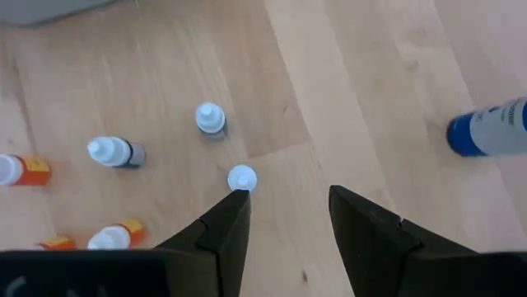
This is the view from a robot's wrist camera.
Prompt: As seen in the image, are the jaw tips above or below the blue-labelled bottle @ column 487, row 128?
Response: Below

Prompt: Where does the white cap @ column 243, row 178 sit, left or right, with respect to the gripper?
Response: Left

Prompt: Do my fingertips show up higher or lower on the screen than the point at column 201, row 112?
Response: Lower

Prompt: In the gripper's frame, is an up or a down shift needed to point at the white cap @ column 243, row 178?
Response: Down

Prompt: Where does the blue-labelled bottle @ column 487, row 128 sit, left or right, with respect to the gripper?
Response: Right

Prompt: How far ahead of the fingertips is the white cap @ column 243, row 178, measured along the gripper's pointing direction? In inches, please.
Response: ~2.3in

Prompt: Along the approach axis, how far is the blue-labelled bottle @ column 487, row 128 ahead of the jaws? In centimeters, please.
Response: ~7.2cm

